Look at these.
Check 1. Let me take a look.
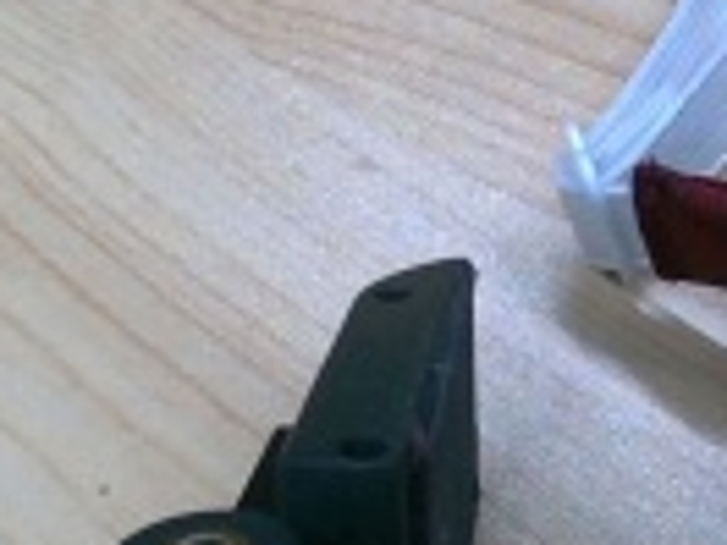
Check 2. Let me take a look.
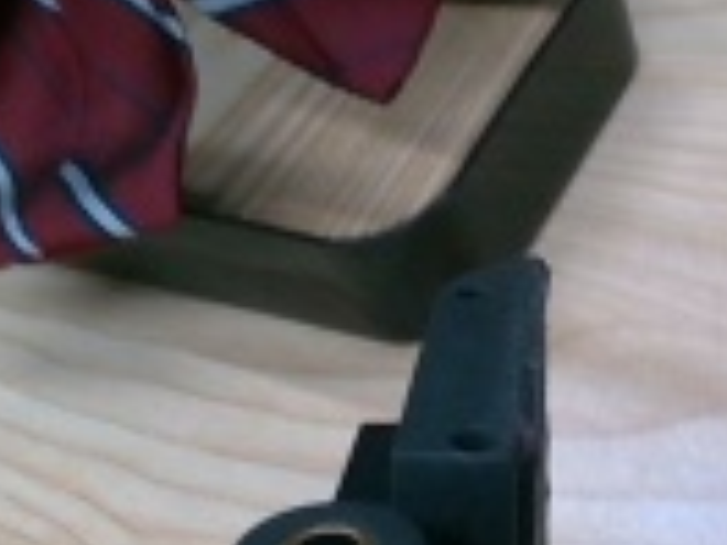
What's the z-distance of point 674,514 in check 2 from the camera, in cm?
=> 18
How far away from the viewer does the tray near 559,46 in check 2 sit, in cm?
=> 23
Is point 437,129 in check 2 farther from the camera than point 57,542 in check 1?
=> yes
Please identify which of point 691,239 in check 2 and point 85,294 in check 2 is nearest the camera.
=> point 691,239 in check 2
